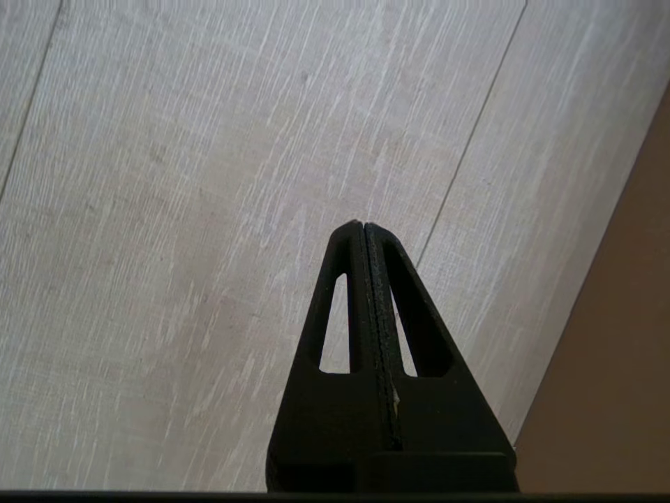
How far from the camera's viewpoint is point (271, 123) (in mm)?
218

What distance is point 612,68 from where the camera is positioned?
24.8 cm

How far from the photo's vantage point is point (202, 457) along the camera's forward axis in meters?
0.24

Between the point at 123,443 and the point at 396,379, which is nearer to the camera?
the point at 396,379

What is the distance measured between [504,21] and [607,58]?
6.3 centimetres

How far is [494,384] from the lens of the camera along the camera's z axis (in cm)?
27.2

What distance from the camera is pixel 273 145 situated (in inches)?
8.68

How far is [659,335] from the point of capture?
0.22 metres

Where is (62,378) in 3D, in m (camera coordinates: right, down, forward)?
(-0.134, 0.063, 0.217)

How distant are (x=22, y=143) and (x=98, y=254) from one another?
58mm

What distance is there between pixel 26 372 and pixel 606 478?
292mm

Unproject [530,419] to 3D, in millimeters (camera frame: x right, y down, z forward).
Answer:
(119, 103, 278)

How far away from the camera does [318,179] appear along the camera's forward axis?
0.23 meters

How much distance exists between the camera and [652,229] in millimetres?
238

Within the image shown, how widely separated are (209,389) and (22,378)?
0.291ft

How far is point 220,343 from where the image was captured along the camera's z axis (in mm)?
231

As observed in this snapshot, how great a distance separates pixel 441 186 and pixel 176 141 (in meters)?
0.14

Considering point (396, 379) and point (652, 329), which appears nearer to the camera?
point (396, 379)

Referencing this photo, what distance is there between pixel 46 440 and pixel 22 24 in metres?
0.19

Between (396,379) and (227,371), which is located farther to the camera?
(227,371)

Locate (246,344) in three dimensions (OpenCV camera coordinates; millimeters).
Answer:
(-46, 48, 234)
